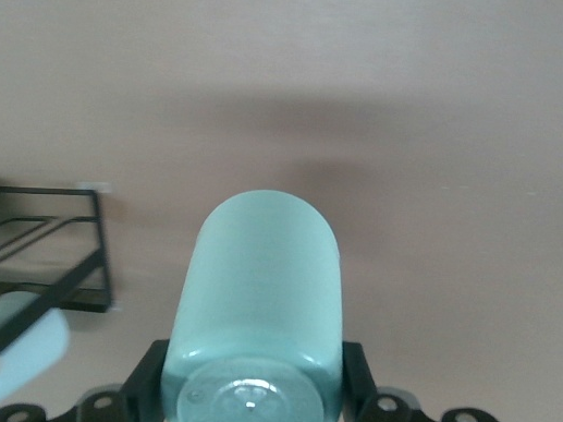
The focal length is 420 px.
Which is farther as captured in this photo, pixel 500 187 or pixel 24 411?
pixel 500 187

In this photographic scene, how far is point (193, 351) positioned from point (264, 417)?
0.101 ft

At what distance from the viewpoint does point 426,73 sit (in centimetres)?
34.7

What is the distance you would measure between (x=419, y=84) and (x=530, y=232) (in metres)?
0.176

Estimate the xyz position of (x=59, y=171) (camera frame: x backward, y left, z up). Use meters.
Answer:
(-0.408, 0.215, 0.038)

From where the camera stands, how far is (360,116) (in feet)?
1.195

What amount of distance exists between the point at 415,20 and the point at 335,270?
0.252m

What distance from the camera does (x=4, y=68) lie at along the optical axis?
0.378m

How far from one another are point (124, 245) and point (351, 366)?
1.141 ft

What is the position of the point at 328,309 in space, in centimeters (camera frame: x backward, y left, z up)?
(-14.9, -1.7, -3.5)

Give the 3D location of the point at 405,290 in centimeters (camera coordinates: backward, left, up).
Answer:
(-41.9, -12.4, -7.9)

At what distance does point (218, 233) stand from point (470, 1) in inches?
11.34

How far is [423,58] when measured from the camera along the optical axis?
34.4 cm

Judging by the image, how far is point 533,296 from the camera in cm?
40.9

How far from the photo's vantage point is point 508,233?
0.389 m

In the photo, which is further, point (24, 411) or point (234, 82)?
point (234, 82)

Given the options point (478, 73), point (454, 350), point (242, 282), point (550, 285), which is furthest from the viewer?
point (454, 350)

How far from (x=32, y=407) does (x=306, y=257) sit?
9.9cm

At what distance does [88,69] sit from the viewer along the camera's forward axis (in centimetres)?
37.1

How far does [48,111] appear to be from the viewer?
0.388 meters

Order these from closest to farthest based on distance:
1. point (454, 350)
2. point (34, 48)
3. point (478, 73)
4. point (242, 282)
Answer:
1. point (242, 282)
2. point (478, 73)
3. point (34, 48)
4. point (454, 350)

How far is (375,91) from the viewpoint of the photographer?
0.356 metres
